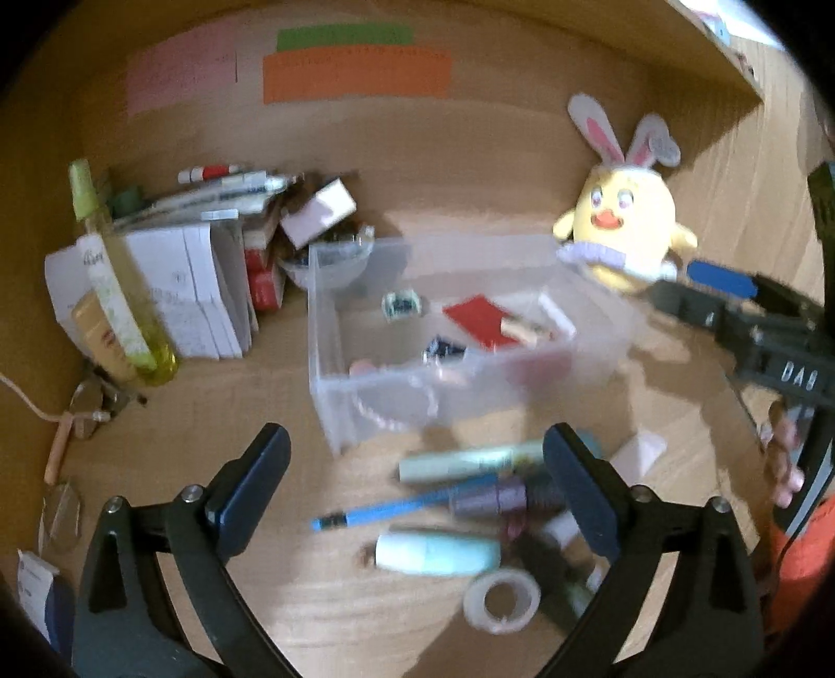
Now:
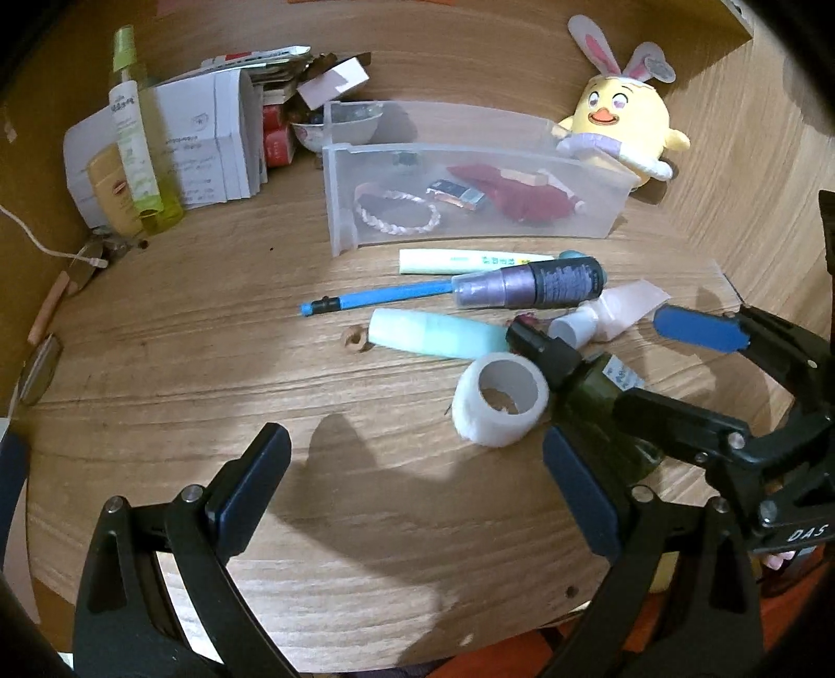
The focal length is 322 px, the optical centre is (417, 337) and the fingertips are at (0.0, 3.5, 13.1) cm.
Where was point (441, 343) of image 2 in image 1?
[439, 567]
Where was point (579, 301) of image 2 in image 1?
[565, 506]
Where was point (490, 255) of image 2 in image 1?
[488, 456]
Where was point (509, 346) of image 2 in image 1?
[503, 559]
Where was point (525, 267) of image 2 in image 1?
[519, 481]
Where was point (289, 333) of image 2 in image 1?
[304, 545]
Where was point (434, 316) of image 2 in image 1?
[433, 542]
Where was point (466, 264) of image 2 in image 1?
[464, 470]
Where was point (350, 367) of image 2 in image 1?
[363, 582]
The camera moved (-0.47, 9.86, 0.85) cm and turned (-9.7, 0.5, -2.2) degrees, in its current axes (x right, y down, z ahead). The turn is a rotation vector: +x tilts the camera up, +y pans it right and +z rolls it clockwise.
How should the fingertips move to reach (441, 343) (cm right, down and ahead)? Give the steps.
In image 1: (439, 567)
Lens distortion: too large to triangulate
Estimated depth ≈ 15.6 cm
Right of the camera = (x − centre x) × depth / focal length = (441 − 417) × 15.6 / 322 = 1.2 cm
Down from the camera = (y − centre y) × depth / focal length = (343 − 337) × 15.6 / 322 = 0.3 cm
Offset = (right, down, depth) − fingertips = (1.2, 0.3, 15.6) − (0.0, 3.5, 13.1) = (1.2, -3.2, 2.5) cm
Would closing now pinch that exact spot? no
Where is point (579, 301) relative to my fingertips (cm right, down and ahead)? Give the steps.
In image 1: (565, 506)
Lens distortion: too large to triangulate
Estimated depth ≈ 16.6 cm
Right of the camera ≈ 9.3 cm
Down from the camera ≈ -2.1 cm
Offset = (right, down, depth) − fingertips = (9.3, -2.1, 16.6) − (0.0, 3.5, 13.1) = (9.3, -5.6, 3.5) cm
Would closing now pinch that exact spot? no
